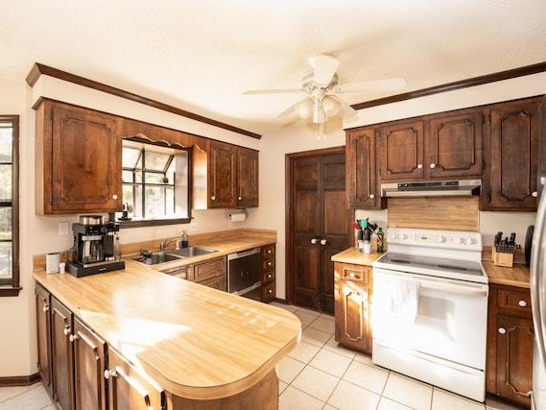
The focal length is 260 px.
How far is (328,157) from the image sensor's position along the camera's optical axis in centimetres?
343

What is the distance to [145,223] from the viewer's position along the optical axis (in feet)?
9.12

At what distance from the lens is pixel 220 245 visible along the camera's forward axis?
10.7 ft

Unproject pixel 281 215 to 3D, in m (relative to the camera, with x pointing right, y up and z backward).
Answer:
(0.11, -0.15, -3.76)

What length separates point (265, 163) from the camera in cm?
392

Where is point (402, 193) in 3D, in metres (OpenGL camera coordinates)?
(1.24, 0.11, -2.55)

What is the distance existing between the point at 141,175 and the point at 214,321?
2297 millimetres

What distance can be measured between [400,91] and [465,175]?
949mm

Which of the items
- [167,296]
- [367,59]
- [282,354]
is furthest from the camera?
[367,59]

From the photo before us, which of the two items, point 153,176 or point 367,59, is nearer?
point 367,59

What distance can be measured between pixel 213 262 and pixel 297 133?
2.08 metres

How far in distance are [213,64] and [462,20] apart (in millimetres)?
1558

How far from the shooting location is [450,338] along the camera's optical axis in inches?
80.0

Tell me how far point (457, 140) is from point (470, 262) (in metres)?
1.08

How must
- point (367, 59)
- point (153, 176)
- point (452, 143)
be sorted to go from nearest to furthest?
point (367, 59), point (452, 143), point (153, 176)

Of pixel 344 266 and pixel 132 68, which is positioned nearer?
pixel 132 68

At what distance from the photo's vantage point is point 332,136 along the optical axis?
335cm

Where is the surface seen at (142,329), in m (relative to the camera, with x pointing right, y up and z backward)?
(-0.57, -0.54, -1.10)

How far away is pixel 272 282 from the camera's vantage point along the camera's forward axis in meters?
3.75

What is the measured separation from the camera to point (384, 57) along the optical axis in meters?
1.87

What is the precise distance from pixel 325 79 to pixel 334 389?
2.31 m

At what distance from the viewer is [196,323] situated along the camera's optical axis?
3.86ft

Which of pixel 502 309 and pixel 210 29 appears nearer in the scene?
pixel 210 29
